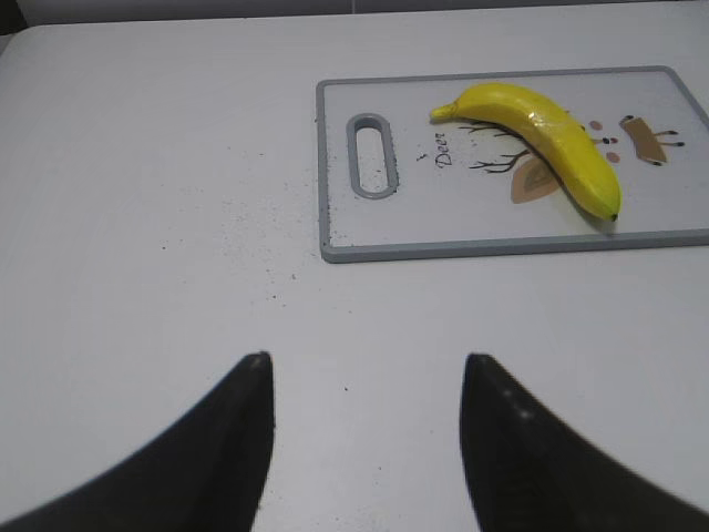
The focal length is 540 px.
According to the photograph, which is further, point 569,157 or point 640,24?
point 640,24

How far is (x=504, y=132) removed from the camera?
19.42 inches

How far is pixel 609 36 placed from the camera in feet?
1.95

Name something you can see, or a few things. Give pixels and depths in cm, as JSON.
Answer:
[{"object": "board", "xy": [334, 166], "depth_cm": 47.7}]

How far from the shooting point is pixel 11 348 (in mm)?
378

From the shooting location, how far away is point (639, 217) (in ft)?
1.40

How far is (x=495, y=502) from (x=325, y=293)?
0.31 meters

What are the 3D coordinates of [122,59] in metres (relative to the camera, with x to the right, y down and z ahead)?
(-0.259, -0.211, 0.606)

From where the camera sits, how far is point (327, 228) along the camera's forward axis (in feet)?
1.42

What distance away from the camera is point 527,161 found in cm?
46.8

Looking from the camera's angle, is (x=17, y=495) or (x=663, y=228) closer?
(x=17, y=495)

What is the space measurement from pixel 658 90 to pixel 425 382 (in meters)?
0.38

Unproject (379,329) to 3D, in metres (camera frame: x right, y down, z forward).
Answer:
(0.015, 0.055, 0.378)

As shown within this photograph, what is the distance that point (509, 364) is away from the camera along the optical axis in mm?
358

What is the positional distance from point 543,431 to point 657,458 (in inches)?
11.36

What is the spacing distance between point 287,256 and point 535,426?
34.6 centimetres

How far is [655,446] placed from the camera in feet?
1.06

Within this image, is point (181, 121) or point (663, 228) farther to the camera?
point (181, 121)
